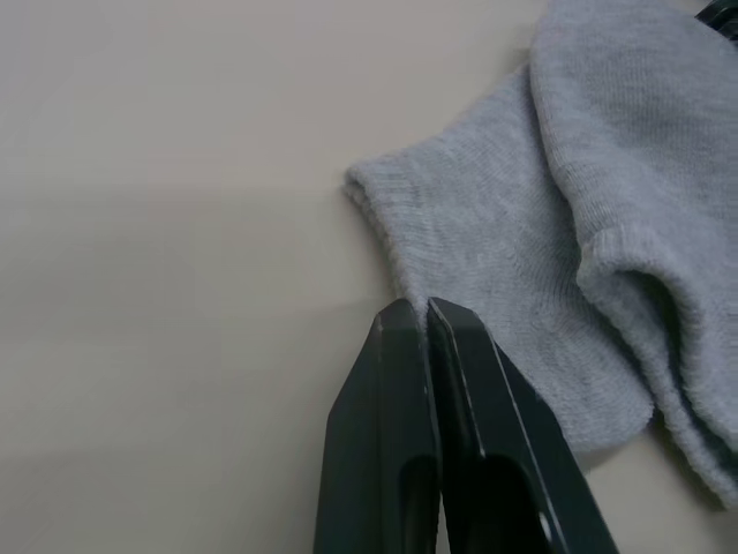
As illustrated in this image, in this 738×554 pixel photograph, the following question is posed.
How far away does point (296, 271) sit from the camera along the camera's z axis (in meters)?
0.11

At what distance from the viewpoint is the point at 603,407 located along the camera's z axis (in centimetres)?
9.6

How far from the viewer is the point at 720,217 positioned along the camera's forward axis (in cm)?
13.6

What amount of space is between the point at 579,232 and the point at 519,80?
0.06 m

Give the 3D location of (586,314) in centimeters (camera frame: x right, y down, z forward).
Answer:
(5.0, 0.9, 10.4)

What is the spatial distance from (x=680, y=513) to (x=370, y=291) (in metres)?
0.09

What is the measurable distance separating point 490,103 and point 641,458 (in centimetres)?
10.2

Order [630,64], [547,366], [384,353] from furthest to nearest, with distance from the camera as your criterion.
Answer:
[630,64] > [547,366] > [384,353]

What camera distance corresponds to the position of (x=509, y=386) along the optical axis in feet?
0.22

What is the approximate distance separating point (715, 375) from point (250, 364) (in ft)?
0.34

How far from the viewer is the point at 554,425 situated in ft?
0.20

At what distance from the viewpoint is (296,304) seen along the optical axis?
0.341 feet

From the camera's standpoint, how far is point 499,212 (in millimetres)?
116

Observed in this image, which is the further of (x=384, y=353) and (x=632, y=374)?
(x=632, y=374)

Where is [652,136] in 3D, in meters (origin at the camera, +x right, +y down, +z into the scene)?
(0.091, -0.044, 0.143)

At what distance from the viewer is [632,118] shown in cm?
14.3

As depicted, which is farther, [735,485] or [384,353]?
[735,485]

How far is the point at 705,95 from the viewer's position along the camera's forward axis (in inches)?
5.83

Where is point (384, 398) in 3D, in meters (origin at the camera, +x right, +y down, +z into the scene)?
(0.002, 0.017, 0.061)

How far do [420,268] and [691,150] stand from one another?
0.348 feet

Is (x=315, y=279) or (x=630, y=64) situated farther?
(x=630, y=64)

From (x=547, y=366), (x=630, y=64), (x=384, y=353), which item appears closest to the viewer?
(x=384, y=353)
